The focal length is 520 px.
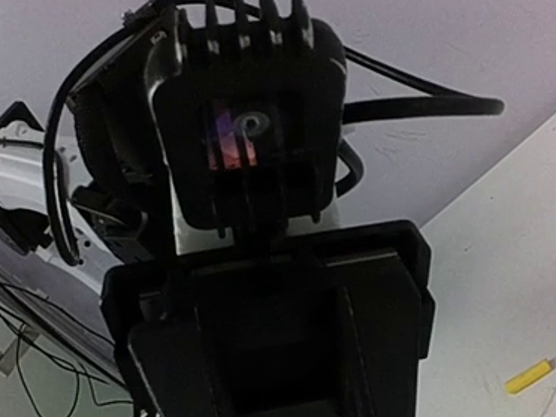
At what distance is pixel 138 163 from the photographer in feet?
0.642

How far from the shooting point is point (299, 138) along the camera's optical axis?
0.346 ft

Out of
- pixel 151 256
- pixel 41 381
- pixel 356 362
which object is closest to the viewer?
pixel 356 362

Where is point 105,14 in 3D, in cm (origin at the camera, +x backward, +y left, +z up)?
(-59.8, 21.8, 24.8)

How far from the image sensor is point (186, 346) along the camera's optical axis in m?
0.126

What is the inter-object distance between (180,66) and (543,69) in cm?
68.5

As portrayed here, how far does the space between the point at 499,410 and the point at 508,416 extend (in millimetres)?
13

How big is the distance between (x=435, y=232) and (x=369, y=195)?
103 millimetres

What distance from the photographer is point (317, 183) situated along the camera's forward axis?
12.0 centimetres

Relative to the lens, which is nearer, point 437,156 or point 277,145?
point 277,145

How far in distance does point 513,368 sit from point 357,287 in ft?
1.119

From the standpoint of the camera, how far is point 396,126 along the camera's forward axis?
2.157 ft

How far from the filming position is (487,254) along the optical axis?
53.7cm

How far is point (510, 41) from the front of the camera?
61.8 cm

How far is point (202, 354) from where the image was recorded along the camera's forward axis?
12.4 centimetres

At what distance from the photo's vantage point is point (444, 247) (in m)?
0.612

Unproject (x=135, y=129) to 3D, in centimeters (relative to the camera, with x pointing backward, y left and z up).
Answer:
(-18.7, 5.3, 3.0)

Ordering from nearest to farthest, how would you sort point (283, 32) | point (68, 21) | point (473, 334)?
point (283, 32)
point (473, 334)
point (68, 21)

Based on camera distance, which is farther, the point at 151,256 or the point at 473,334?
the point at 473,334

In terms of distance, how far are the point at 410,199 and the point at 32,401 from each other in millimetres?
1315

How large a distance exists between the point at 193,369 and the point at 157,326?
0.65 inches

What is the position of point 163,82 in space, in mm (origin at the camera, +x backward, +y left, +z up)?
(-88, 20, 22)

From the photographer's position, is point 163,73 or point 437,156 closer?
point 163,73
